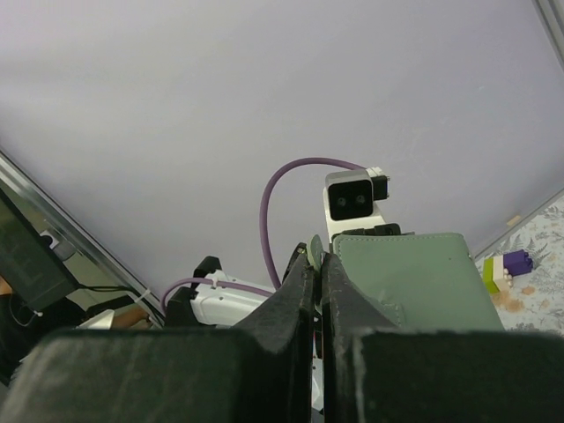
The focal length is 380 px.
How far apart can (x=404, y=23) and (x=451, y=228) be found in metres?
0.454

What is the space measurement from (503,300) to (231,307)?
48.5cm

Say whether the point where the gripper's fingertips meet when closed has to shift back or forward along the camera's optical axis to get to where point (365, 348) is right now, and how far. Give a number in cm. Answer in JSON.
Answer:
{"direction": "back", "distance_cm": 11.6}

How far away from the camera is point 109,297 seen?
0.812 metres

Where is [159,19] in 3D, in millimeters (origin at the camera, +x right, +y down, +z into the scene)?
(-218, -343, 707)

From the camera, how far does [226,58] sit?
72.9 cm

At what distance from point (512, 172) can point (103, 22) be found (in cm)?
88.3

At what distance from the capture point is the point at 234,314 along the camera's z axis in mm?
505

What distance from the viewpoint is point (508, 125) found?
79.4cm

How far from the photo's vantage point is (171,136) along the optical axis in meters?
0.760

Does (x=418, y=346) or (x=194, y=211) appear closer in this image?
(x=418, y=346)

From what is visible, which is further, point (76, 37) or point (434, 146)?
point (434, 146)

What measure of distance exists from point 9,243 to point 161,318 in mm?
298

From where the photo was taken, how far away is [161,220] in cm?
80.1

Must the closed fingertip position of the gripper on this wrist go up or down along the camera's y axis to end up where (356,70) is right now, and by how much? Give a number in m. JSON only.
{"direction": "up", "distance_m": 0.299}

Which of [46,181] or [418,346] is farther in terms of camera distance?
[46,181]

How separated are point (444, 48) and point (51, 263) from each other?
82.2 centimetres

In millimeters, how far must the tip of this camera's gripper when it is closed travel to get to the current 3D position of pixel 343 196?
210

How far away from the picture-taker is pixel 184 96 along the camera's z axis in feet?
2.435

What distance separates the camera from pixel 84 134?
29.53 inches

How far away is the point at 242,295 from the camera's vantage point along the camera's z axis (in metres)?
0.506

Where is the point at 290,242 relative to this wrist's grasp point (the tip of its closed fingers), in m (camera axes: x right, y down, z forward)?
(0.006, 0.048, 0.682)

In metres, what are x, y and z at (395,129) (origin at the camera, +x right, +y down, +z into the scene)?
(0.239, -0.173, 0.782)

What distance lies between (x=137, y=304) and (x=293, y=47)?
1.959ft

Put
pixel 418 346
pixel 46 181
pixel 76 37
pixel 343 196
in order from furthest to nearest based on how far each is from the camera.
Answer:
pixel 46 181, pixel 76 37, pixel 343 196, pixel 418 346

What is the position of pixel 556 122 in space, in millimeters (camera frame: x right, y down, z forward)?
(621, -201, 799)

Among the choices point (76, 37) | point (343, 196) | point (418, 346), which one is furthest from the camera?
point (76, 37)
